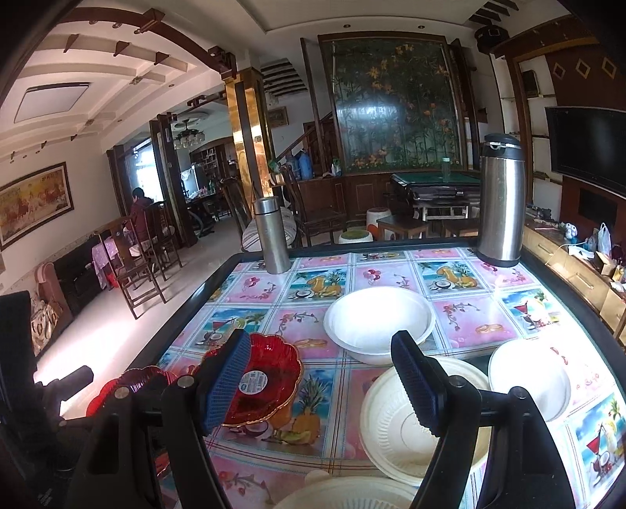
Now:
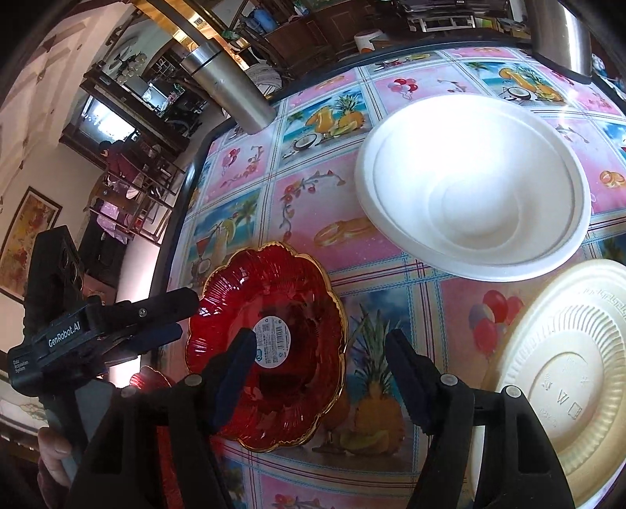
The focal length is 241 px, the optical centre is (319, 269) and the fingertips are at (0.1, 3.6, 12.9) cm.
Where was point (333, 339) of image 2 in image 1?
[292, 383]
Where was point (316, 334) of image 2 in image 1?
[282, 382]
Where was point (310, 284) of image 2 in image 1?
[287, 359]
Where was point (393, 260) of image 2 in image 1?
[331, 359]
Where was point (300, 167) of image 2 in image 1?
[296, 306]
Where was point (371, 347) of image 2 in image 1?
[310, 391]
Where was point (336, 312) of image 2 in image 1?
[298, 371]
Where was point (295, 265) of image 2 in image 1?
[283, 348]
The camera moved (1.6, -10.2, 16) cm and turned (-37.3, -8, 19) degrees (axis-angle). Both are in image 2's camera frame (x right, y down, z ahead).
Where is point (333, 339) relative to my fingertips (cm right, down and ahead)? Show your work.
Same point in image 1: (292, 383)
Lens distortion: too large to triangulate
Depth by eye: about 15.5 cm
Right of the camera: about 0.9 cm
Down from the camera: about 4.7 cm
From the fingertips = (right, down, depth) - fingertips = (0.9, 4.7, 15.5) - (0.1, 3.6, 12.9) = (0.8, 1.1, 2.6) cm
Between the fingers? no
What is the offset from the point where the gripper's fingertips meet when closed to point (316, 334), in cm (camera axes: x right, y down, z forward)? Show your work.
Same point in image 1: (282, 382)
Lens distortion: too large to triangulate
Depth by eye: about 17.1 cm
Right of the camera = (x - centre x) * depth / focal length = (316 - 319) * 17.1 / 241 = -0.2 cm
Down from the camera = (y - centre y) * depth / focal length = (334 - 269) * 17.1 / 241 = 4.6 cm
From the fingertips = (right, down, depth) - fingertips = (-0.2, 4.6, 17.1) - (0.1, 3.6, 12.9) = (-0.3, 1.0, 4.2) cm
Between the fingers? no
